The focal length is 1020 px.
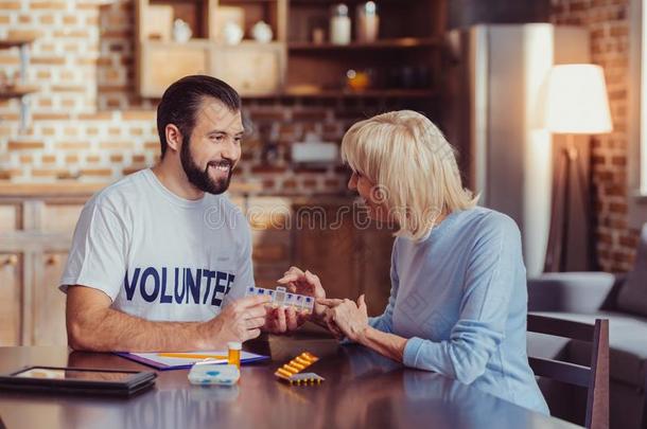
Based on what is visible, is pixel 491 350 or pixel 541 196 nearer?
pixel 491 350

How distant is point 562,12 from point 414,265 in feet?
13.4

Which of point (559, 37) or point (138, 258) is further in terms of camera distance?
point (559, 37)

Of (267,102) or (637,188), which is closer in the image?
(637,188)

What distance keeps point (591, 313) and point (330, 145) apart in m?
2.39

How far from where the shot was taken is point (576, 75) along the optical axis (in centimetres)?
512

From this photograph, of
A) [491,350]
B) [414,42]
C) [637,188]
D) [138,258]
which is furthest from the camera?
[414,42]

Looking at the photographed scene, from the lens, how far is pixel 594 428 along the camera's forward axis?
2.04 metres

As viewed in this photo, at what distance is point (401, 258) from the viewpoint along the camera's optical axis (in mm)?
2369

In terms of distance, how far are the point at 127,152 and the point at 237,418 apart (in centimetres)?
487

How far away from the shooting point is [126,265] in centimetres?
248

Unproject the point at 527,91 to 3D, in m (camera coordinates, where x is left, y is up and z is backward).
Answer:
(-1.09, 0.66, -5.48)

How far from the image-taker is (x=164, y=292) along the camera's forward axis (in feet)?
8.14

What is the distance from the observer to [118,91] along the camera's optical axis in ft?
20.6

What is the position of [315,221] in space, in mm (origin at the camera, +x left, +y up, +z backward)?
(46, -43, -5957)

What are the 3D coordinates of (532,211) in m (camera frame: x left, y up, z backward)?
(-1.13, 0.02, -5.50)

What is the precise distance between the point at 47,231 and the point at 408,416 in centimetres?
392

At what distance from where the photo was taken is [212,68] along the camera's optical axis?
6047mm

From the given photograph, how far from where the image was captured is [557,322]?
7.41 feet

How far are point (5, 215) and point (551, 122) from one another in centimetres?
280

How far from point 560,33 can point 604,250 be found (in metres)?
1.20

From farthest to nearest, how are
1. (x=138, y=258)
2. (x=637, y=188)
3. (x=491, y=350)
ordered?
(x=637, y=188), (x=138, y=258), (x=491, y=350)

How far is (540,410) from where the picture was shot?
2025 millimetres
